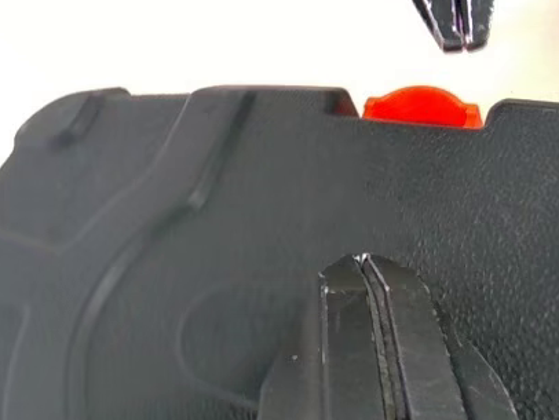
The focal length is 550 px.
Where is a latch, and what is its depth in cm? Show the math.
Location: (422, 105)
Endpoints: (366, 100), (477, 109)
Apparent size = sqrt((477 - 366)^2 + (109 - 100)^2) = 111 px
Physical size: about 3.2 cm
Depth = focal length * physical size / apparent size = 550 * 3.2 / 111 = 15.9 cm
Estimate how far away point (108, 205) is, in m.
0.14
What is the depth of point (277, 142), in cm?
13.8
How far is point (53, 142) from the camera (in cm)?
16.9
